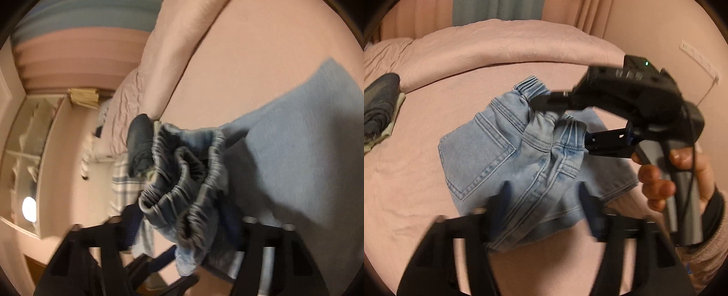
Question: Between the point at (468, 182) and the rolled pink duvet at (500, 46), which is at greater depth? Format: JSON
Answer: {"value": "rolled pink duvet at (500, 46)"}

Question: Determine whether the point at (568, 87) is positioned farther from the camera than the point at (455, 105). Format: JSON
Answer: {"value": true}

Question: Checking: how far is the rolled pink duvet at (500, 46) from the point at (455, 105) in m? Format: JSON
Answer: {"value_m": 0.214}

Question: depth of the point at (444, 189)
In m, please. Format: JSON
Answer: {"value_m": 0.148}

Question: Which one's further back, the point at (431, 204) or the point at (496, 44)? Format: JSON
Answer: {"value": "point at (496, 44)"}

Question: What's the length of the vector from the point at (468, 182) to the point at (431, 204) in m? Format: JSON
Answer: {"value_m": 0.068}

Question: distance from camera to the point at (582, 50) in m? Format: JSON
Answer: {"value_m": 0.410}

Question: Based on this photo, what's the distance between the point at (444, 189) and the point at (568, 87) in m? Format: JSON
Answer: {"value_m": 0.350}

